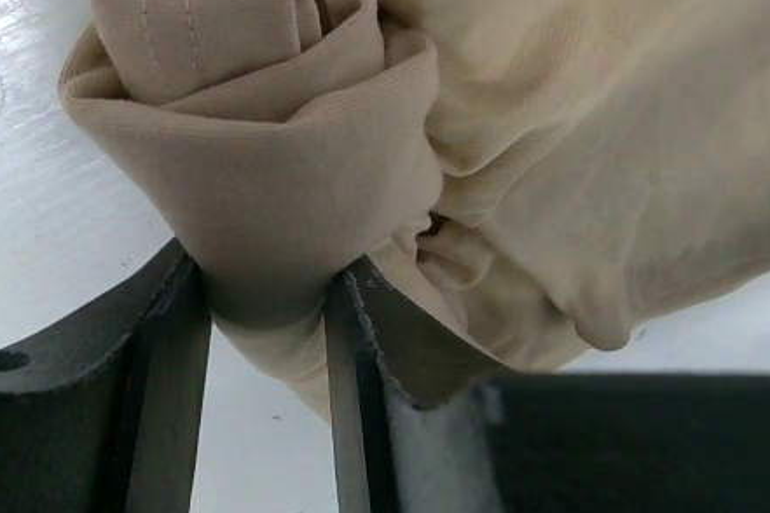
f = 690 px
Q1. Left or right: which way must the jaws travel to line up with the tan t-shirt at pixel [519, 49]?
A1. right

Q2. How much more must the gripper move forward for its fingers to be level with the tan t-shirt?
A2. 38 mm

